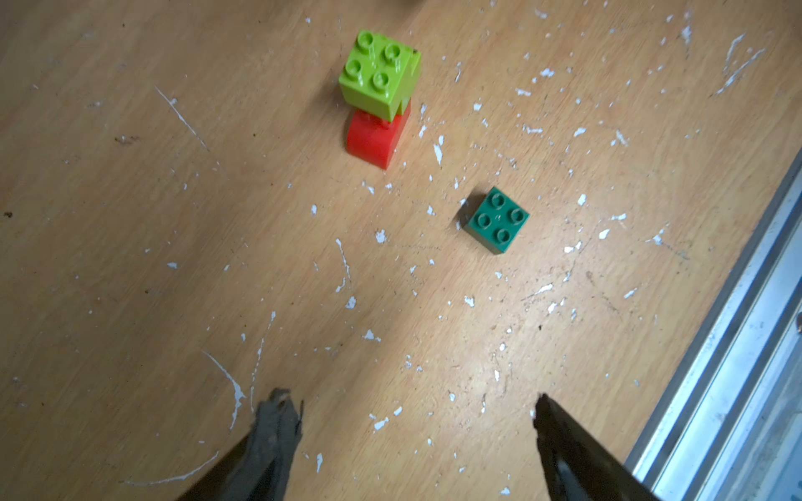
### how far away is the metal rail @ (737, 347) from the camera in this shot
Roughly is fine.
The depth is 210 millimetres.

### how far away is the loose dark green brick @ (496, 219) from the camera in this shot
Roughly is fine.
The depth is 192 millimetres.

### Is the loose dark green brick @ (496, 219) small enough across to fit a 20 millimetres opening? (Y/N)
N

